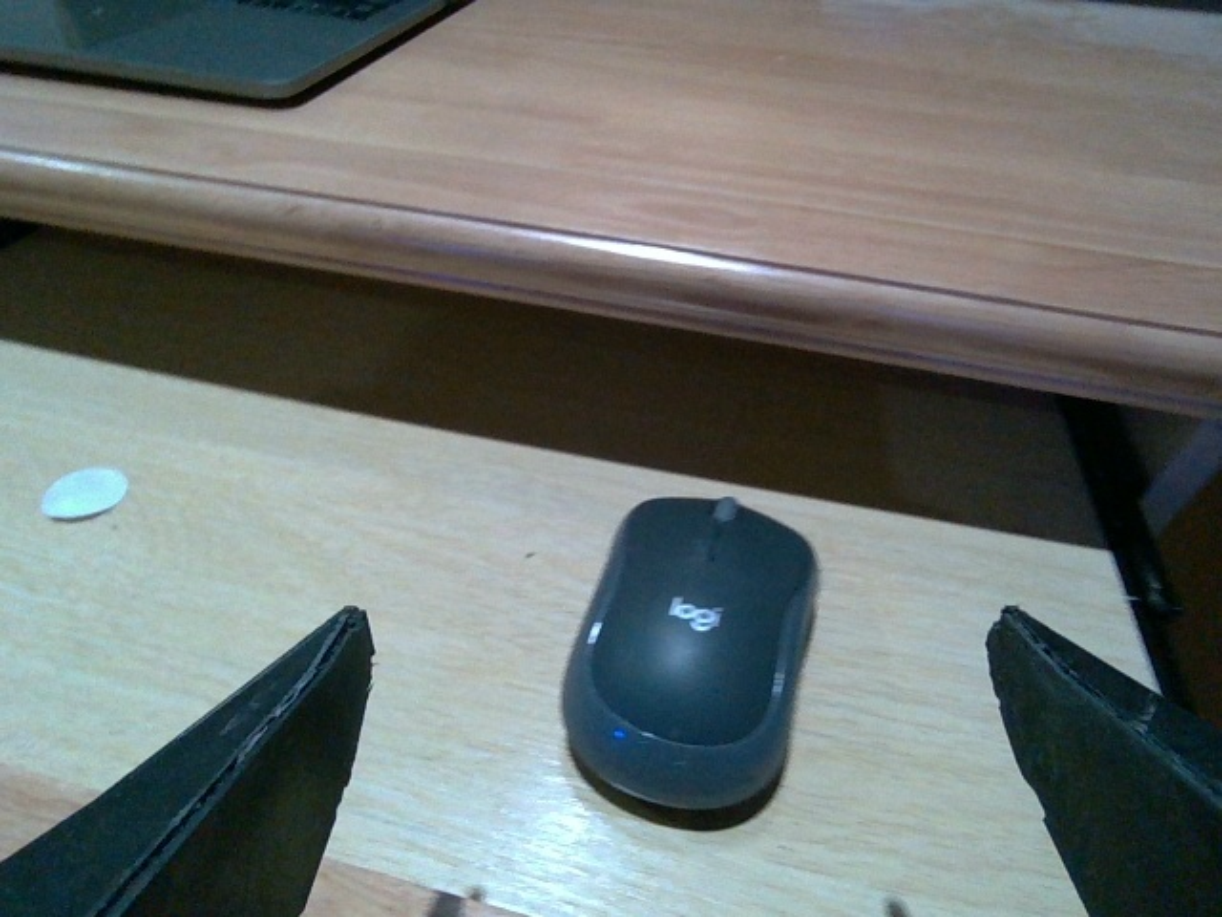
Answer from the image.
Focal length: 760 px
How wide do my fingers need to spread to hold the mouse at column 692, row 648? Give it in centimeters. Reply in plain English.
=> The breadth of the mouse at column 692, row 648 is about 5.5cm.
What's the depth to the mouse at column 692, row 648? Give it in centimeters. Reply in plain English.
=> From where the picture was taken, the mouse at column 692, row 648 is about 18.0cm away.
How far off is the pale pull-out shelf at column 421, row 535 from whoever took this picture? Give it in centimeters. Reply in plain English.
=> In camera coordinates, the pale pull-out shelf at column 421, row 535 has a depth of 24.2cm.
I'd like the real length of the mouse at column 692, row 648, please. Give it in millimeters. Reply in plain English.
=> At its longest, the mouse at column 692, row 648 measures roughly 84mm.
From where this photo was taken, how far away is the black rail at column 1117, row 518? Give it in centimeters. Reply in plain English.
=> The black rail at column 1117, row 518 has a depth from the camera of 25.4cm.
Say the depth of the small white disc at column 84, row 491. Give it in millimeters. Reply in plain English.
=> The small white disc at column 84, row 491 has a depth from the camera of 249mm.
